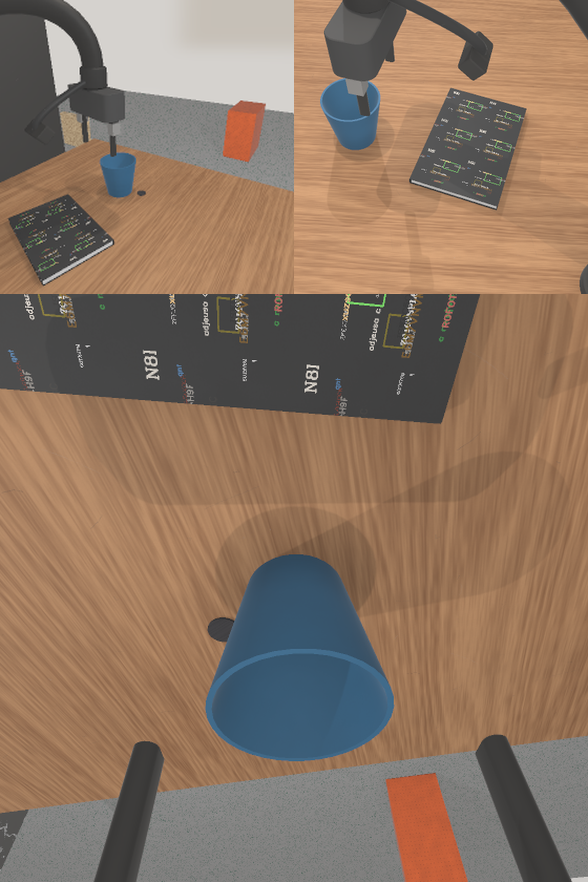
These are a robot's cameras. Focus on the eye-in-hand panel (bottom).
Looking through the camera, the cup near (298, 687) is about 252 millimeters away.
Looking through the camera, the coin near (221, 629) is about 282 millimeters away.
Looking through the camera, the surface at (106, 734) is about 362 millimeters away.
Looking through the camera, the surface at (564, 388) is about 192 millimeters away.
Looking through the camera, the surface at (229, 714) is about 215 millimeters away.
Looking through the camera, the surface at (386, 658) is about 308 millimeters away.
